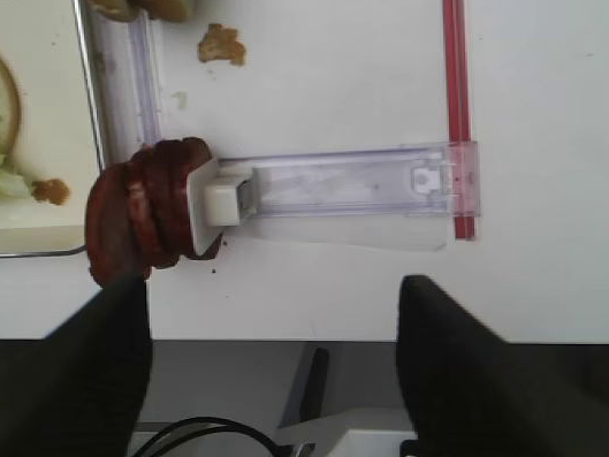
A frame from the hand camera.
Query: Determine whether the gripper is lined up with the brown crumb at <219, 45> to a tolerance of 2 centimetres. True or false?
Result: False.
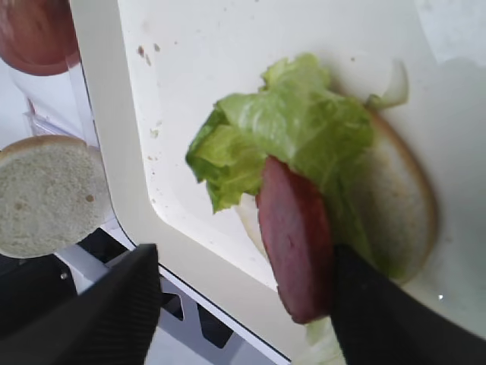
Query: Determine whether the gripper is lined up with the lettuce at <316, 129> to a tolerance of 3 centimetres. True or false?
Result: False.
